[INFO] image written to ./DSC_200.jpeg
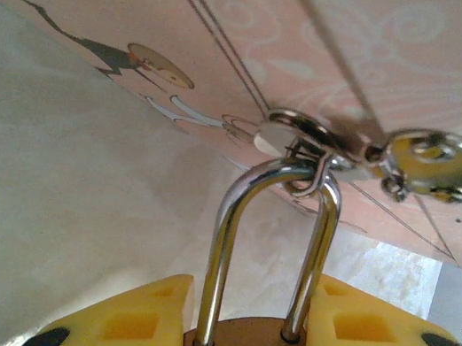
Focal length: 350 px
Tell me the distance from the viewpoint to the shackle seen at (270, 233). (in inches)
The depth is 6.1 inches.
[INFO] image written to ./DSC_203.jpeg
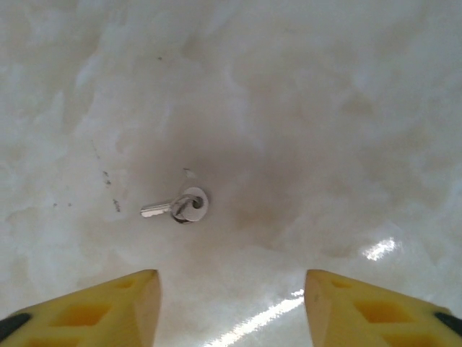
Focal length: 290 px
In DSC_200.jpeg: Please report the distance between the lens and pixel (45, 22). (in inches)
About 2.7 inches.
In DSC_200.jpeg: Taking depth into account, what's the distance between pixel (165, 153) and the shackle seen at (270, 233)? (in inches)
They're about 2.8 inches apart.
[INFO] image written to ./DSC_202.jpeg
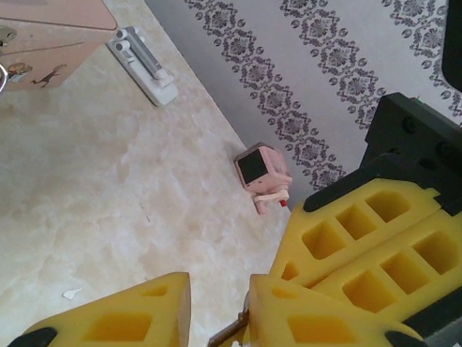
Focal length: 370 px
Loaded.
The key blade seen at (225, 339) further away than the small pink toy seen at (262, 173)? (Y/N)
N
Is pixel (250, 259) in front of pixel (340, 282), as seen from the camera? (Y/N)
N
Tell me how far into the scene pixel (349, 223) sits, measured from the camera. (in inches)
I'd say 4.8 inches.
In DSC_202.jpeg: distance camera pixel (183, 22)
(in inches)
It's about 26.8 inches away.
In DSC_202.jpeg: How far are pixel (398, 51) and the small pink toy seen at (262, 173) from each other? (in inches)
The distance is about 12.2 inches.
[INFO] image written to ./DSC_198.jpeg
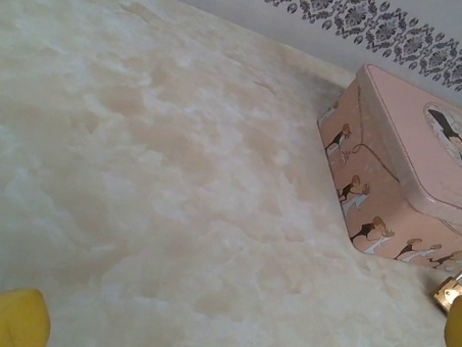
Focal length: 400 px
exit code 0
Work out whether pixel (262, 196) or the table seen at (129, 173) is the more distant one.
Looks like pixel (262, 196).
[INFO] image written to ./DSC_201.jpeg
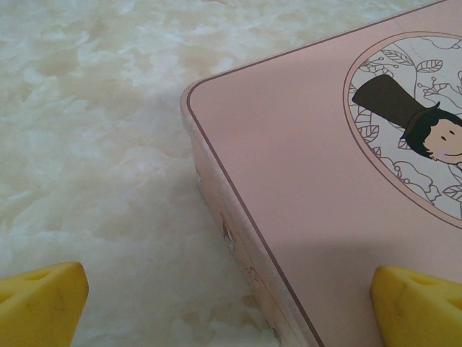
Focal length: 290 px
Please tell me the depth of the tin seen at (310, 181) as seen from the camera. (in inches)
I'd estimate 4.5 inches.
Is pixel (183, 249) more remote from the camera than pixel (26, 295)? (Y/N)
Y
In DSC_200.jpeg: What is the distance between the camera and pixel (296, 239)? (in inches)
6.8 inches, roughly.
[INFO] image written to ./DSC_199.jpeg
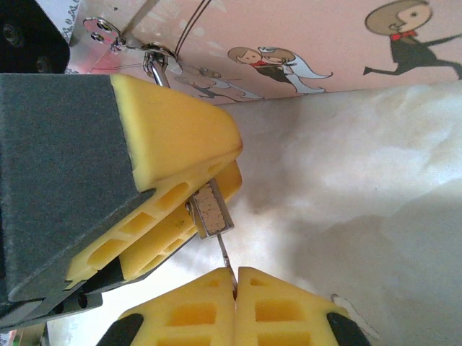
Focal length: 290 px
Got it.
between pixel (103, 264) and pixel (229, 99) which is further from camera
Pixel (229, 99) sits farther back.
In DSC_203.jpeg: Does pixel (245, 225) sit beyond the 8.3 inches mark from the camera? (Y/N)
N
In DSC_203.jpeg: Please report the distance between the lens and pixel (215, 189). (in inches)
Close to 5.3 inches.
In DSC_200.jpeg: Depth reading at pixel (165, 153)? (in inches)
Its depth is about 4.2 inches.
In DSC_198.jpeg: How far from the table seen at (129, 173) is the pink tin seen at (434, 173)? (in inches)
I'd say 9.7 inches.
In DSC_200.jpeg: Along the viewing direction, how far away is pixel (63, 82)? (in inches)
3.2 inches or so.
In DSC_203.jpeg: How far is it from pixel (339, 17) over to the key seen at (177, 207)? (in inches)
roughly 4.4 inches
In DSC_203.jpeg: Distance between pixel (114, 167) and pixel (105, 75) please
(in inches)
Roughly 1.7 inches.
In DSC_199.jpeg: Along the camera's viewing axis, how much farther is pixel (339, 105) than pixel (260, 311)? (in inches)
I'd say 1.3 inches.
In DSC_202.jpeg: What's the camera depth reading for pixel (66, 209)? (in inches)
It's about 11.4 inches away.
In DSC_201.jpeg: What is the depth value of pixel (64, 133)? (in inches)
Around 8.9 inches.
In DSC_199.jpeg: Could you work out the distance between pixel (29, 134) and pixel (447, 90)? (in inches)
Around 4.3 inches.
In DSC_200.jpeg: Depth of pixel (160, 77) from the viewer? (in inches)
That's 2.7 inches.
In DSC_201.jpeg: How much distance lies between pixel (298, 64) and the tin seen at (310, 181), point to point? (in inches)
The distance is about 2.6 inches.
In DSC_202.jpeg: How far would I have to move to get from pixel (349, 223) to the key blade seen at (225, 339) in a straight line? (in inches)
They're about 2.1 inches apart.
